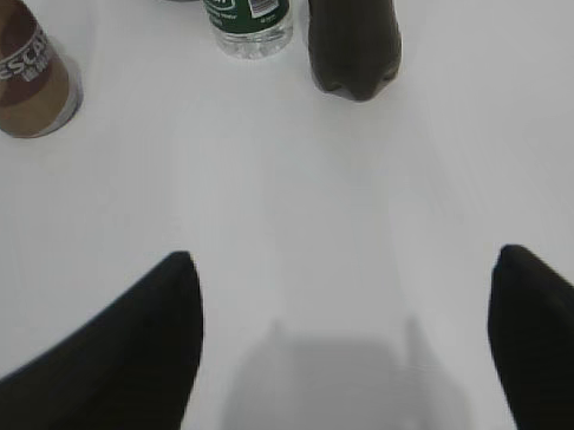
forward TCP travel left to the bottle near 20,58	8.8 inches
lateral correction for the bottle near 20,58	6.9 inches left
